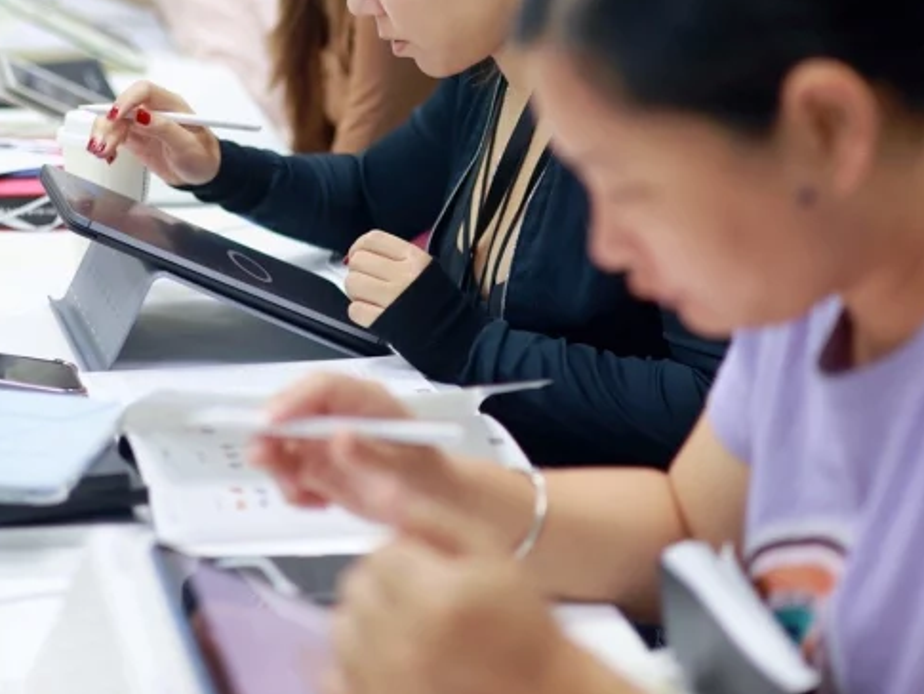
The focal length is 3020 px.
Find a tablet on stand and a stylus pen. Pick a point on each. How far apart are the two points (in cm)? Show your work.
Tablet on stand: pixel (183, 262), depth ≈ 197.8 cm
Stylus pen: pixel (187, 119), depth ≈ 231.4 cm
Gap in the image plane ≈ 10.7 cm
Depth gap = 231.4 - 197.8 = 33.6 cm
Straight-line distance = √(gap in the image plane² + depth gap²) = √(10.7² + 33.6²) = 35.3 cm
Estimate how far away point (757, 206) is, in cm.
139.7
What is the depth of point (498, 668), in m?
1.354
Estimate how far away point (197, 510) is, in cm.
164.9
